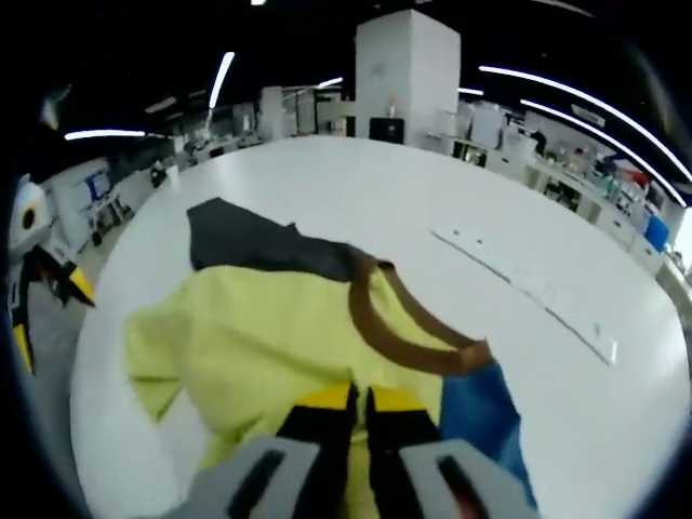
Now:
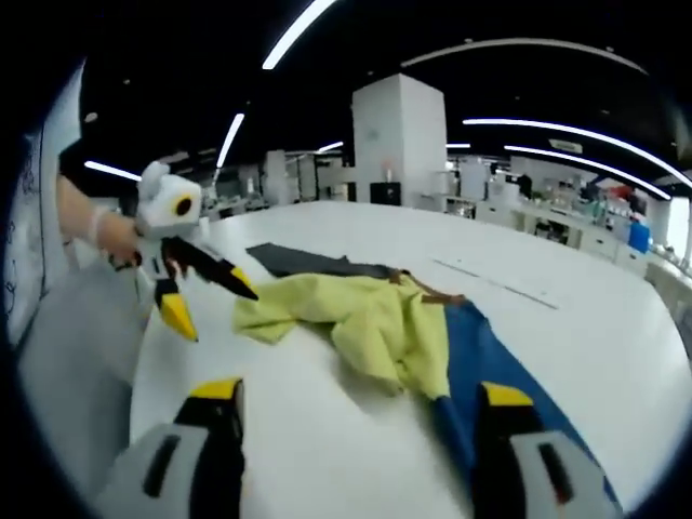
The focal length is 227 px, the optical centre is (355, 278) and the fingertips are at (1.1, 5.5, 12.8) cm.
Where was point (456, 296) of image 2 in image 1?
[474, 347]
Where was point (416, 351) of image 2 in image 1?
out of view
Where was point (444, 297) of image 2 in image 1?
[451, 349]
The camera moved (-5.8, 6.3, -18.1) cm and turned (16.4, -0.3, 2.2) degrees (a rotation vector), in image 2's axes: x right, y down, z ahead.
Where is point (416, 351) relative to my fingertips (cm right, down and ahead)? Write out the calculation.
In image 1: out of view, so can't triangulate
Depth ≈ 20.0 cm
Right of the camera ≈ 5.7 cm
Down from the camera ≈ 6.9 cm
From the fingertips = (right, down, depth) - fingertips = (5.7, 6.9, 20.0) - (1.1, 5.5, 12.8) = (4.6, 1.4, 7.2) cm
Between the fingers? no
